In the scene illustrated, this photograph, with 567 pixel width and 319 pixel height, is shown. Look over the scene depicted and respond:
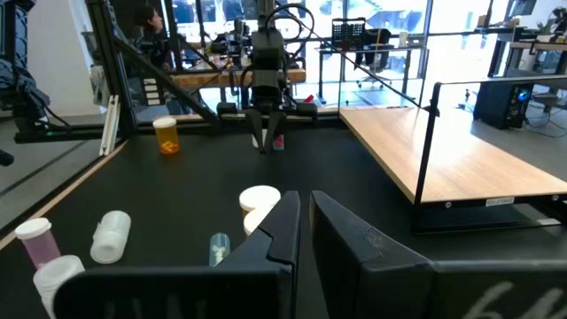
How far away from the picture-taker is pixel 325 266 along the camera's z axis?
0.081 metres

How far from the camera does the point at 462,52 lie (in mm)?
3278

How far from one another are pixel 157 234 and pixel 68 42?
371.2 cm

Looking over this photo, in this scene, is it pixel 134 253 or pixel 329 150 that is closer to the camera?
pixel 134 253

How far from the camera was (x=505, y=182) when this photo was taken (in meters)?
0.348

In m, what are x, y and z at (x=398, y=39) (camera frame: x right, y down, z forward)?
(1.305, -1.372, 3.257)

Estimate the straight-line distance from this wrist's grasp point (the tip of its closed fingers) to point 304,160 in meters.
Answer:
0.469

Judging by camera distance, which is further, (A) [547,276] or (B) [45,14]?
(B) [45,14]

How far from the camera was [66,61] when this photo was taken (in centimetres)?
313.4

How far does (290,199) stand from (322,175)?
16.72 inches

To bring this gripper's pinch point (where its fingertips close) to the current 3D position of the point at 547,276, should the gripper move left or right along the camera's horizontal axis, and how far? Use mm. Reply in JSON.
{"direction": "right", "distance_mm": 22}

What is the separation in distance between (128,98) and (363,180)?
0.568 m

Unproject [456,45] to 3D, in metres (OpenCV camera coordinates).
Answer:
(1.979, -1.307, 3.259)

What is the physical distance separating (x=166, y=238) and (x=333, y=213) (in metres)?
0.342

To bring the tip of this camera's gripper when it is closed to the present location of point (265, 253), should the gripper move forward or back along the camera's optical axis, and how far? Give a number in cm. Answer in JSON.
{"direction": "back", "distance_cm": 4.7}

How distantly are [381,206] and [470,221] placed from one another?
0.113 meters

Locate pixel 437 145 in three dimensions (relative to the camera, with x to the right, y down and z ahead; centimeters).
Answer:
(24.3, -2.2, 45.3)

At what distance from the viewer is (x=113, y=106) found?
2.124 feet

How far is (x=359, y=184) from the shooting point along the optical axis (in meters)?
0.480

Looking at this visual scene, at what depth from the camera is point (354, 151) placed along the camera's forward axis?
610 millimetres

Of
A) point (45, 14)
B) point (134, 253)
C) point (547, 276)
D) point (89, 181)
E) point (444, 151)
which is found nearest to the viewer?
point (547, 276)

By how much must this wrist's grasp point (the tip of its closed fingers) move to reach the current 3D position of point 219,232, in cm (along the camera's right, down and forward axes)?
(-9.6, 7.8, 27.2)

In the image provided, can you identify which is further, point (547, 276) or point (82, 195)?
point (82, 195)

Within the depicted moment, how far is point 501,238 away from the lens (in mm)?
349

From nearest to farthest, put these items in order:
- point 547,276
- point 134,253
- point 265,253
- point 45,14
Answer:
point 547,276 → point 265,253 → point 134,253 → point 45,14

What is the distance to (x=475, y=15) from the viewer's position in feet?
10.482

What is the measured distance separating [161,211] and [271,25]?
0.359 metres
